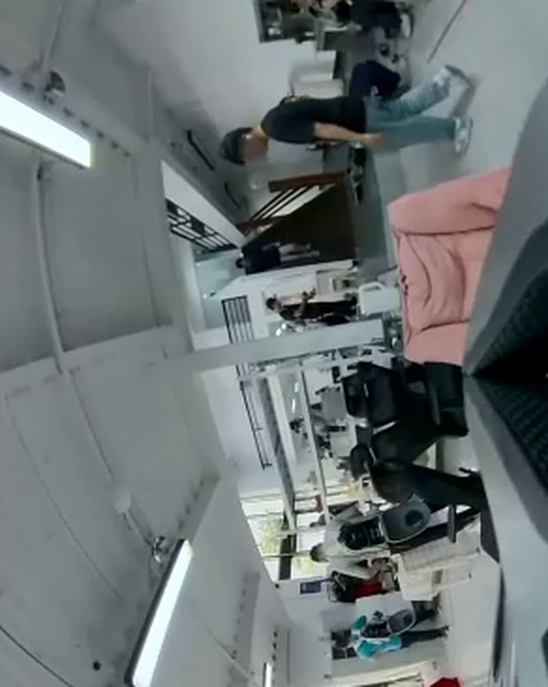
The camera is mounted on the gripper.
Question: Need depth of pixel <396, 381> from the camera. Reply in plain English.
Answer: From where the picture was taken, pixel <396, 381> is about 1.99 m away.

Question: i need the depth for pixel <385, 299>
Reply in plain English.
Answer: The distance between the lens and pixel <385, 299> is 1.68 m.

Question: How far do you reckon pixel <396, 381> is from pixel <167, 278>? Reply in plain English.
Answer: The distance separating pixel <396, 381> and pixel <167, 278> is roughly 2.48 m.

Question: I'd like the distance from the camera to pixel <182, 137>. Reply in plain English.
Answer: The distance between the lens and pixel <182, 137> is 4.09 m.

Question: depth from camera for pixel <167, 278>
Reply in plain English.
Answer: Relative to the camera, pixel <167, 278> sits at a depth of 2.98 m.

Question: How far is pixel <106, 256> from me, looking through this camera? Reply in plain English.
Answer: The range from the camera to pixel <106, 256> is 2.29 m.

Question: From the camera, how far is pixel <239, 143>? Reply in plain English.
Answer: Pixel <239, 143> sits 1.57 m from the camera.

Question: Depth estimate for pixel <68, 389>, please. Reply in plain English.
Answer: Pixel <68, 389> is at a depth of 1.68 m.

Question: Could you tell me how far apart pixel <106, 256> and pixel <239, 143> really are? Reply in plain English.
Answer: The real-world distance between pixel <106, 256> and pixel <239, 143> is approximately 1.47 m.

